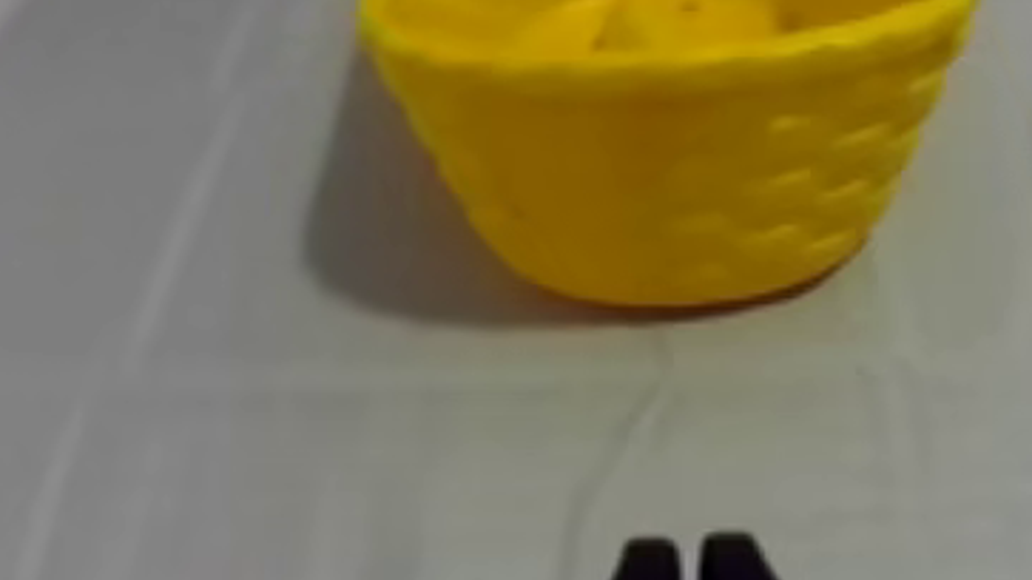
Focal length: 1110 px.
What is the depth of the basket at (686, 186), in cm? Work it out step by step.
Actual size ≈ 17.0 cm
Edges: (376, 69), (948, 69)
Size in the image = 948 - 376 = 572 px
Distance = focal length × actual size / size in the image = 1110 × 17.0 / 572 = 33.0 cm
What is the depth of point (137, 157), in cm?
45.6
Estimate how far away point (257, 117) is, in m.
0.470
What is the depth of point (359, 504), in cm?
33.3
